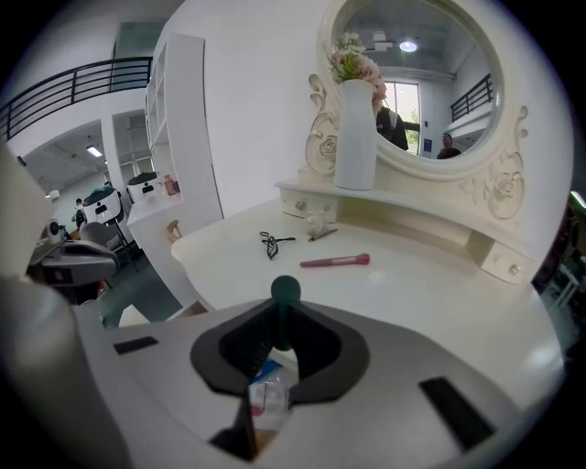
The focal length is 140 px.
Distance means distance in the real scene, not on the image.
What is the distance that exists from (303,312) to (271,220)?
1.019 ft

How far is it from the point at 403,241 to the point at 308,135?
40.8 centimetres

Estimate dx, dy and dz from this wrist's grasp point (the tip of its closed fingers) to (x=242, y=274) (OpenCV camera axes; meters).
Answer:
(-0.064, 0.011, 0.102)

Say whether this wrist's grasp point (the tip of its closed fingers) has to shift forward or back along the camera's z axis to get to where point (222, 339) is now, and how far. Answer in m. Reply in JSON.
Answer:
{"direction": "back", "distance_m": 0.056}

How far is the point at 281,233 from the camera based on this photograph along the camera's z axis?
1.031ft

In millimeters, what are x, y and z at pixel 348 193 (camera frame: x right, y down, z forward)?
(132, -87, 276)

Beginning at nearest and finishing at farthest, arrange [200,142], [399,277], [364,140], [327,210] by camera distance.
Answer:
[399,277]
[364,140]
[327,210]
[200,142]

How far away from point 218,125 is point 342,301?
0.952 metres

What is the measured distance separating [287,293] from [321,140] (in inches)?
16.27

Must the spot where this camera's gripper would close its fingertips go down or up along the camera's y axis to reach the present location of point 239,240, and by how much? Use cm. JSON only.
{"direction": "up", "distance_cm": 3.9}

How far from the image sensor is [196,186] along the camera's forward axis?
770 millimetres

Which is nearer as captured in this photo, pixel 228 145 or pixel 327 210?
pixel 327 210

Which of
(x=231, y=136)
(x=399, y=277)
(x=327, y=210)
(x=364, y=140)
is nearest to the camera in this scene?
(x=399, y=277)

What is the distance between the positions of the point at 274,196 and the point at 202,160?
23.10 inches

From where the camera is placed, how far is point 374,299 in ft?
0.507

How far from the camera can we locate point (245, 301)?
6.51 inches

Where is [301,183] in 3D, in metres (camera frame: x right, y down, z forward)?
(0.041, -0.140, 0.369)

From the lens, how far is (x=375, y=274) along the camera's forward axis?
0.190m

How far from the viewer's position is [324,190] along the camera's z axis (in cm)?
30.3

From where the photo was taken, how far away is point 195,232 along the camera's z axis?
13.64 inches

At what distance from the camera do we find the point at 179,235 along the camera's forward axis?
0.721 metres

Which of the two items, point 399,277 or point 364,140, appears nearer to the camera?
point 399,277

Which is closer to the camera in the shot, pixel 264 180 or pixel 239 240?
pixel 239 240

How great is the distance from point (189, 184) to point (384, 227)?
3.266 ft

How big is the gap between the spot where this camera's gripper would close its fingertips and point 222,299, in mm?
107

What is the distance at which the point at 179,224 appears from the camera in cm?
74.9

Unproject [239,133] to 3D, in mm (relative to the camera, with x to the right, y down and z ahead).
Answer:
(-227, -484, 559)
